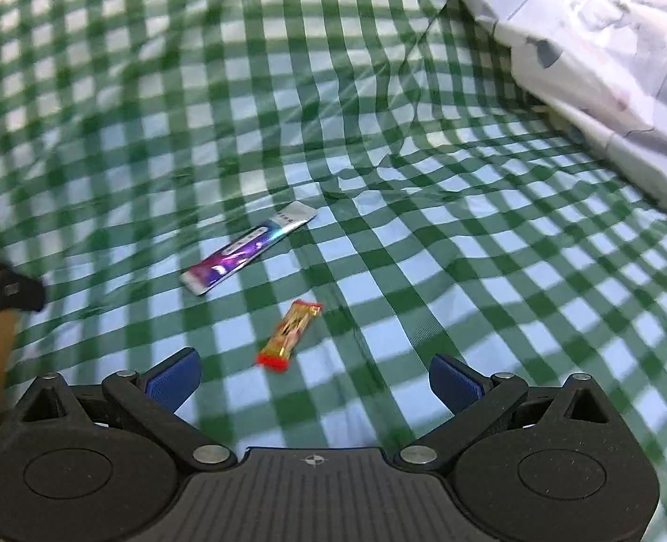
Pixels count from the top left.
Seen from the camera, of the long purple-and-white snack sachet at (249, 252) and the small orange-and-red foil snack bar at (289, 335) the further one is the long purple-and-white snack sachet.
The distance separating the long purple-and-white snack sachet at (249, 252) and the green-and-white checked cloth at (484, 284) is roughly 23.0 cm.
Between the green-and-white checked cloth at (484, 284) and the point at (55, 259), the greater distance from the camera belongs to the point at (55, 259).
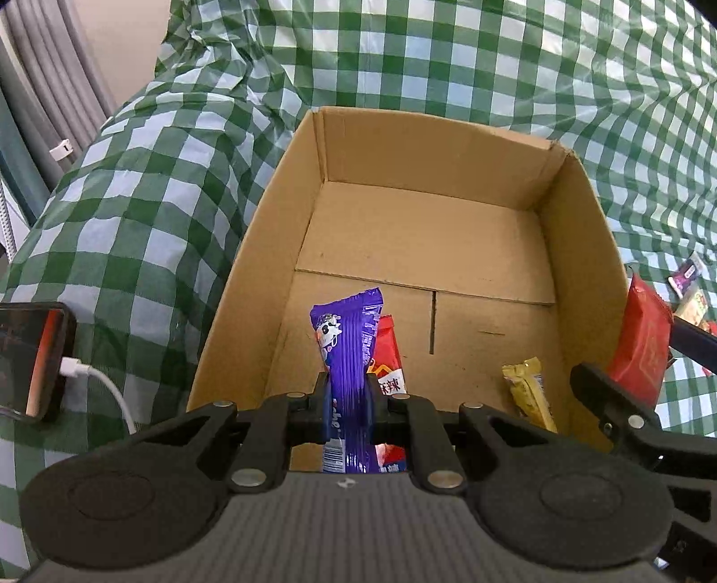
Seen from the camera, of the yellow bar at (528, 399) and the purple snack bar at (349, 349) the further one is the yellow bar.
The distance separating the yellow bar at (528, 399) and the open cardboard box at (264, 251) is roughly 24.1 cm.
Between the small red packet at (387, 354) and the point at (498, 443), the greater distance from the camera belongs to the small red packet at (387, 354).
